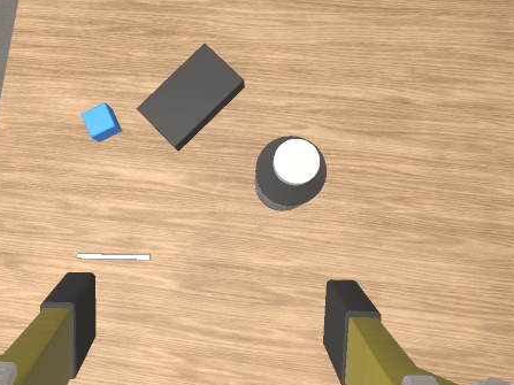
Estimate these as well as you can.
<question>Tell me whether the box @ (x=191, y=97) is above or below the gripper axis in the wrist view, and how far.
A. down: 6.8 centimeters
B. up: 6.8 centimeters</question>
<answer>B</answer>
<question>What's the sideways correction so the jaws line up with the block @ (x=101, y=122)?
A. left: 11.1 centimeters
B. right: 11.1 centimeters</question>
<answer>A</answer>
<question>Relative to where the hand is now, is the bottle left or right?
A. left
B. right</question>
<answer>B</answer>
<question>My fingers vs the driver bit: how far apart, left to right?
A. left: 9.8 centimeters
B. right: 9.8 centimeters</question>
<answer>A</answer>
